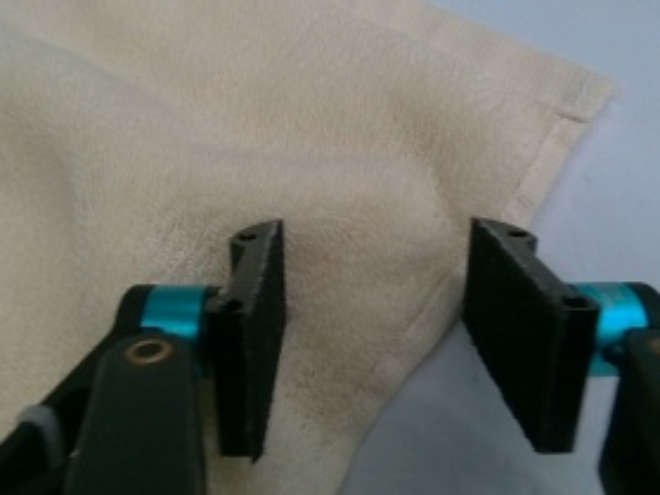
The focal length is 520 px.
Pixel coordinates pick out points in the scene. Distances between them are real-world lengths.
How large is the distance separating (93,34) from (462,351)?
0.459 ft

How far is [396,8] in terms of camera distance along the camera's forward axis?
0.453ft

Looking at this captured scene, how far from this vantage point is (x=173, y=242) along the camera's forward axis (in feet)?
0.346

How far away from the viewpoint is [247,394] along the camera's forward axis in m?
0.073

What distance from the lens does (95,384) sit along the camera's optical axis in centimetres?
6.3

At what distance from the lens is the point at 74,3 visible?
15.8cm

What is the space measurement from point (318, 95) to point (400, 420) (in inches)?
3.09

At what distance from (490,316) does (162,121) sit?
9.0cm

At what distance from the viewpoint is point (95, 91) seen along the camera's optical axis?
13.1 cm

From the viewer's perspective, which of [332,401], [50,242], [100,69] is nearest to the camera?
[332,401]

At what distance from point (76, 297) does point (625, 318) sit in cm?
10.3

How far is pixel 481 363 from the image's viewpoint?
94 millimetres

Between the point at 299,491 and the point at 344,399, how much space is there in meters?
0.017

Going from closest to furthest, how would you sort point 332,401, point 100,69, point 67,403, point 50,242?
point 67,403 < point 332,401 < point 50,242 < point 100,69

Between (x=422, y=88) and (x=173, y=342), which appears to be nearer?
(x=173, y=342)

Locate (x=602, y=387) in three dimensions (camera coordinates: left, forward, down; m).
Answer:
(-0.047, 0.088, 0.024)

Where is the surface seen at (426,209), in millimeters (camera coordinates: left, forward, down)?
(-20, 106, -8)

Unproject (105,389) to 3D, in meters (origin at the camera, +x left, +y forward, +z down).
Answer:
(0.027, 0.062, 0.017)

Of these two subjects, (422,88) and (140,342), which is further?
(422,88)

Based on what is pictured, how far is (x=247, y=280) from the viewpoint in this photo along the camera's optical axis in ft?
0.263

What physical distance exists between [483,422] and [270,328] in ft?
0.135

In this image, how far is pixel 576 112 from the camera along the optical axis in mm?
127

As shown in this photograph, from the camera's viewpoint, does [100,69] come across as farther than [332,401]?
Yes
